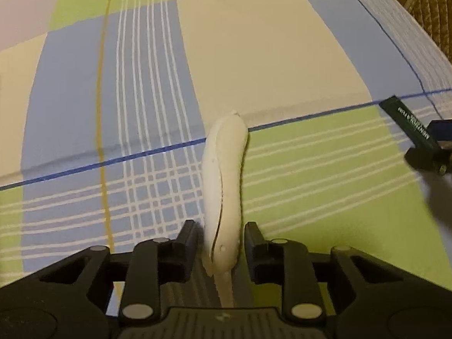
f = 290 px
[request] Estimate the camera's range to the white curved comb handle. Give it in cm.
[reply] 17.1 cm, roughly.
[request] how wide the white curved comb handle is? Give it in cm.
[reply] My estimate is 2.2 cm.
